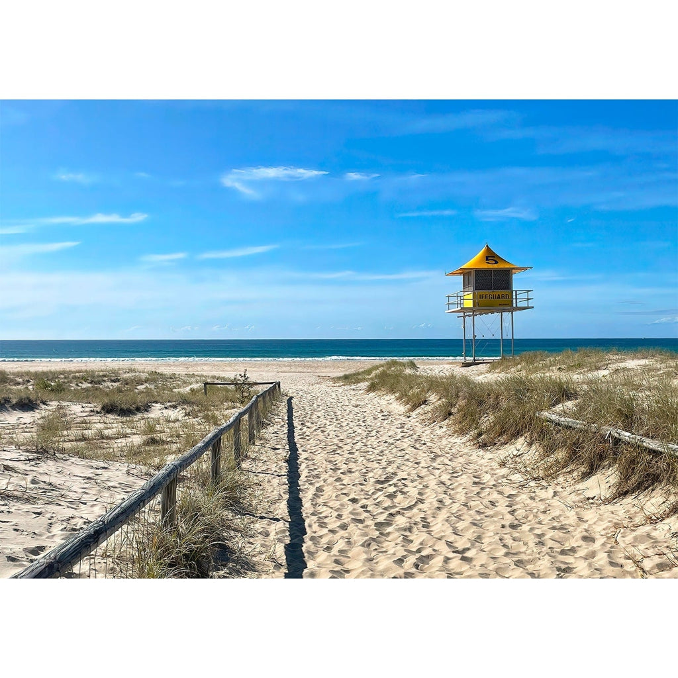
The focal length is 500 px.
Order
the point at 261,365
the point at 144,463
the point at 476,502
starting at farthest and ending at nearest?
the point at 261,365 > the point at 144,463 > the point at 476,502

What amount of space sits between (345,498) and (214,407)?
8667 millimetres

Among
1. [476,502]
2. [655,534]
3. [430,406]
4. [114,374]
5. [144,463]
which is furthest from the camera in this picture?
[114,374]

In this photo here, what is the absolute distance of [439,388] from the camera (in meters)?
12.8

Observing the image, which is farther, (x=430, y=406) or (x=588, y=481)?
(x=430, y=406)

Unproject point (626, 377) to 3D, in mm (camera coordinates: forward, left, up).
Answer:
(9617, -5522, -731)

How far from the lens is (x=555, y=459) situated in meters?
6.80

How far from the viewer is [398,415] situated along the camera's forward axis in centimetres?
1323

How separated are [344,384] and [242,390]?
10241 millimetres

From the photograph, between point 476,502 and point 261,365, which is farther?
point 261,365

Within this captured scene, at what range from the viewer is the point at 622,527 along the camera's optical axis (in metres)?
4.87

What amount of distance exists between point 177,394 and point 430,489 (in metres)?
12.0

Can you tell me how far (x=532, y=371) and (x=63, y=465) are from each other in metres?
13.9

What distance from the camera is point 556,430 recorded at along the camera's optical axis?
24.0ft

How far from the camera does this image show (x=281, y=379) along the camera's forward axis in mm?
32688

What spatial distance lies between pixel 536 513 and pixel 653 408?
2001 millimetres

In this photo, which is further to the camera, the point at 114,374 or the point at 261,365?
the point at 261,365

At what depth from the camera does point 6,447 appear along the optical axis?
703 cm

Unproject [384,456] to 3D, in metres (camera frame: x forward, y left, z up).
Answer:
(8.54, -0.77, -2.00)

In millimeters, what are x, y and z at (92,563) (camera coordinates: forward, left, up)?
(3787, 1864, -1699)

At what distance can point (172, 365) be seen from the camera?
173 feet

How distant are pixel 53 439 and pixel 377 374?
1612cm

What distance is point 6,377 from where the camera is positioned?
20359 millimetres
